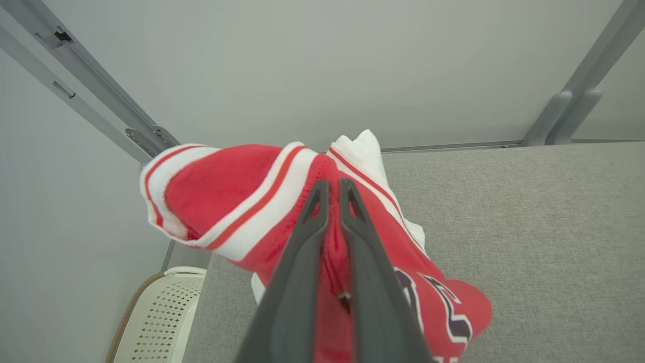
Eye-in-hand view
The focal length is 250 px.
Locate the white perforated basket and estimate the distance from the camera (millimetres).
(162, 318), 526 mm
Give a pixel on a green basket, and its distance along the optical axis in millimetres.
green basket not found
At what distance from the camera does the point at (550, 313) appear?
199 mm
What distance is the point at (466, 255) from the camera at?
238 mm
